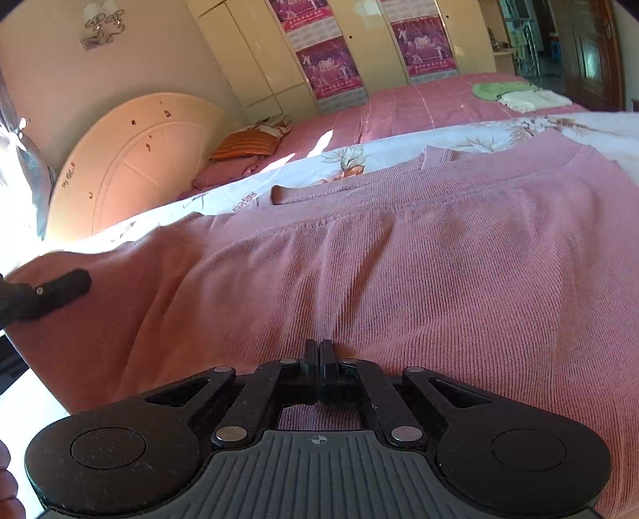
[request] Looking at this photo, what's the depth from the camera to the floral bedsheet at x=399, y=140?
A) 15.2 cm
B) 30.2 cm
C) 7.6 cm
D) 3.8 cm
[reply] B)
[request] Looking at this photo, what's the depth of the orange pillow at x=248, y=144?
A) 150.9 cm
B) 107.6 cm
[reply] A)
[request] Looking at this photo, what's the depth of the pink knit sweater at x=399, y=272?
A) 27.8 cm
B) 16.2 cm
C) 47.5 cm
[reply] B)
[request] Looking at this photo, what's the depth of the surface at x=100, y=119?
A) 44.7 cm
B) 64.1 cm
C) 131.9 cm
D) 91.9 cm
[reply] D)
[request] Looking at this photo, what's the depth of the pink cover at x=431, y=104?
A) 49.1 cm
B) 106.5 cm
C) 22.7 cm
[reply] B)
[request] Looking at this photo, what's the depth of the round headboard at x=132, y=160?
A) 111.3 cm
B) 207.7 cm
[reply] A)
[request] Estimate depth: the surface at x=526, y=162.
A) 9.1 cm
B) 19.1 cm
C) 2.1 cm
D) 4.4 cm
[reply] B)
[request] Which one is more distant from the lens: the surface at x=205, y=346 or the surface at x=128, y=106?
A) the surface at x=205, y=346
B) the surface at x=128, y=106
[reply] B)
